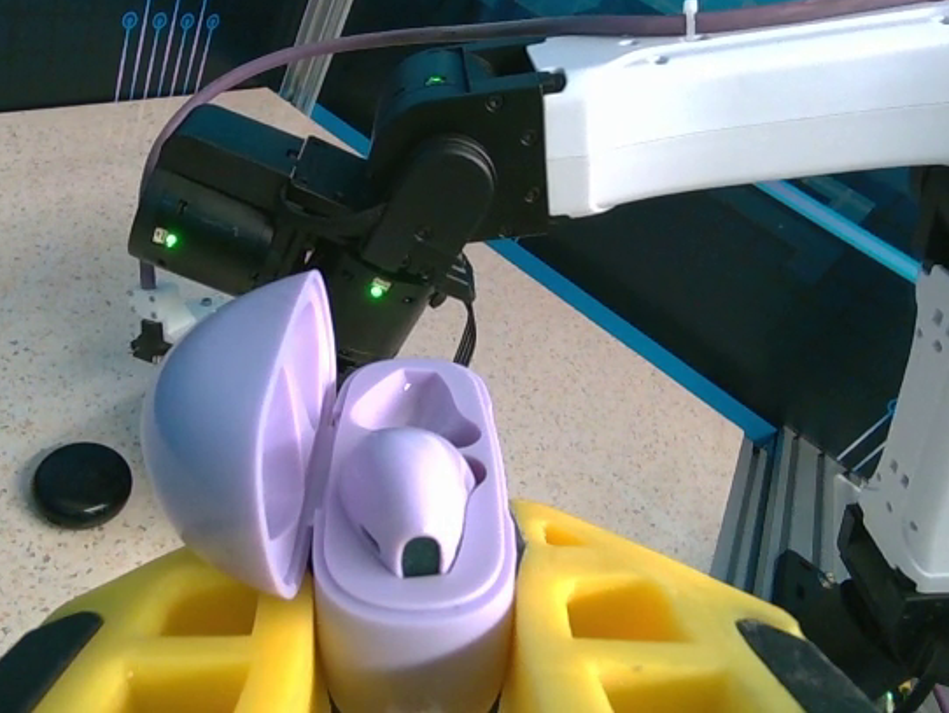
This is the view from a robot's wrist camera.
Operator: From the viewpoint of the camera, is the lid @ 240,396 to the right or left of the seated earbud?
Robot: left
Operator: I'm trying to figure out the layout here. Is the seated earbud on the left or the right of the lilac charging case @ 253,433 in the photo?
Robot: right
